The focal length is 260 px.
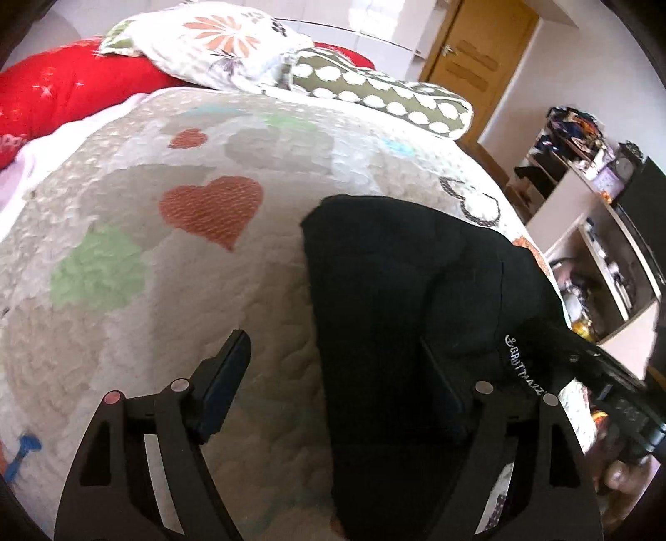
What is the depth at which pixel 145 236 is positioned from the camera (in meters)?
0.158

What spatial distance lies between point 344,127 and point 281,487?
0.408 m

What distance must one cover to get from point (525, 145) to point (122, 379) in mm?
2865

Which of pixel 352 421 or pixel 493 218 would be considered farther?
pixel 493 218

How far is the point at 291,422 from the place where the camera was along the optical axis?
115 mm

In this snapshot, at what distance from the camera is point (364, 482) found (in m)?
0.083

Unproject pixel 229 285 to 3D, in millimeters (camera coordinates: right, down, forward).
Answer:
(-63, 8, 154)

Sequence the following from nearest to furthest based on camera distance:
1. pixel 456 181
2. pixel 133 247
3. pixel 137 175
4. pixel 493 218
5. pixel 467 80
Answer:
pixel 133 247
pixel 137 175
pixel 493 218
pixel 456 181
pixel 467 80

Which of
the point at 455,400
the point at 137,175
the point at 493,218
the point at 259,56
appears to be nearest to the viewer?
the point at 455,400

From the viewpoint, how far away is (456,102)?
0.408 m

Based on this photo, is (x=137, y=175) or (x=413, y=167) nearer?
(x=137, y=175)

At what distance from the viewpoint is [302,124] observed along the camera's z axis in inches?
12.04

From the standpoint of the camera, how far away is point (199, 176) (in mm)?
209

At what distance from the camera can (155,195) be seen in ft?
0.602

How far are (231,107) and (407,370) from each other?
1.311ft

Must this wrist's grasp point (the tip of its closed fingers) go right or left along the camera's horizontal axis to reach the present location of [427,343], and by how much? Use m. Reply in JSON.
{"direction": "right", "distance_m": 0.042}

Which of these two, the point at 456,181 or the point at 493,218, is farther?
the point at 456,181

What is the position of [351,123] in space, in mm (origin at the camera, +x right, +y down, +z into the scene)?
(36, -242, 366)

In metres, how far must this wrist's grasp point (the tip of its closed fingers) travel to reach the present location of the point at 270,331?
0.036

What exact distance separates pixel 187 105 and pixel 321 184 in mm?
296

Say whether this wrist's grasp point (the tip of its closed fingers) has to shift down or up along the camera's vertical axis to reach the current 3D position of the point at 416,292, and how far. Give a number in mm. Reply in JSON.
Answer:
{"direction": "up", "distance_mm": 25}

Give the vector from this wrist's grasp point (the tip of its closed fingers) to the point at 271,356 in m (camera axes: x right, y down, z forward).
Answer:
(-0.032, 0.012, 0.004)

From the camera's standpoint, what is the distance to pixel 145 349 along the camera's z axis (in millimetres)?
114

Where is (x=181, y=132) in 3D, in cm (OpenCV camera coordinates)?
(-18.4, -17.3, 24.5)

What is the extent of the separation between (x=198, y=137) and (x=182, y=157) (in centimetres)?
4.3

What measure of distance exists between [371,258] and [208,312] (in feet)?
0.322

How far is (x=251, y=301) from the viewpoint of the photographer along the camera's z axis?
15.1cm
